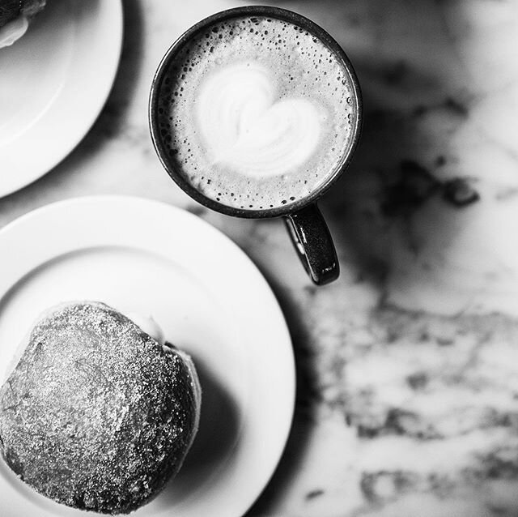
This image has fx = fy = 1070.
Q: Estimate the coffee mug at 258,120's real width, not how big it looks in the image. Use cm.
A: 8.8 centimetres.
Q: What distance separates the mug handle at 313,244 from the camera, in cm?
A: 43.1 centimetres.
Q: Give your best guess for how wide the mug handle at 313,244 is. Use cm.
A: 1.5 centimetres.
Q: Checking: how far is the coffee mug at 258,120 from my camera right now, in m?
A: 0.445 metres.
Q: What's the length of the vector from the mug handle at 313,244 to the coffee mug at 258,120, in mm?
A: 58 millimetres.
